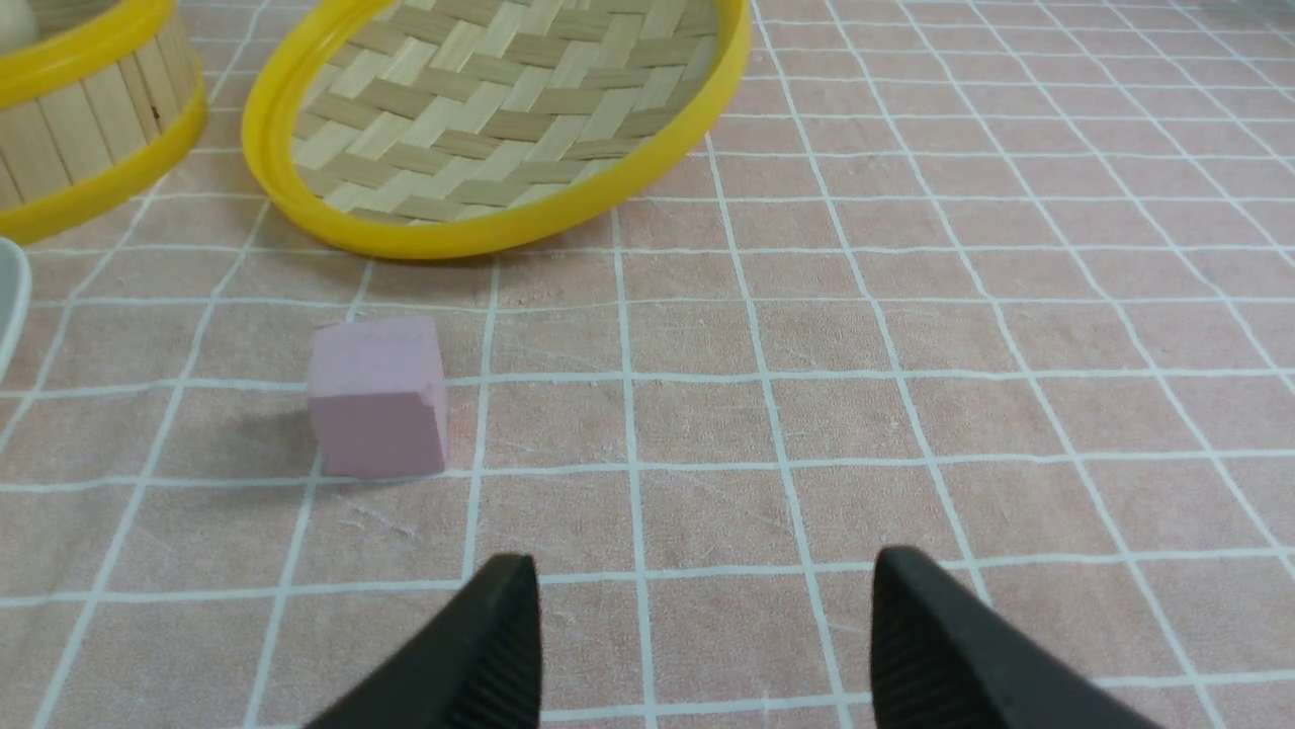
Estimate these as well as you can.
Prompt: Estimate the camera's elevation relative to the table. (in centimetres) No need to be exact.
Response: 21cm.

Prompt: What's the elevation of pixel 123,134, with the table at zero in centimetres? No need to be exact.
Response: 2cm.

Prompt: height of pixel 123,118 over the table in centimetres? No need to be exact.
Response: 3cm.

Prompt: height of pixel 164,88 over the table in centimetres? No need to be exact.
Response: 3cm.

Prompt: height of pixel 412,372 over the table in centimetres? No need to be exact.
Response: 3cm.

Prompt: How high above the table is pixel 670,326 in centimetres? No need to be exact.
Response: 0cm.

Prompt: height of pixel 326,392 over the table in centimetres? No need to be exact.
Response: 3cm.

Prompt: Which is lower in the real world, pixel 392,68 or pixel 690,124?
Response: Pixel 392,68.

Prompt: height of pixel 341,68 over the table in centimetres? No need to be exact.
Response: 2cm.

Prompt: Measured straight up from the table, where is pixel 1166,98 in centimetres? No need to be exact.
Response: 0cm.

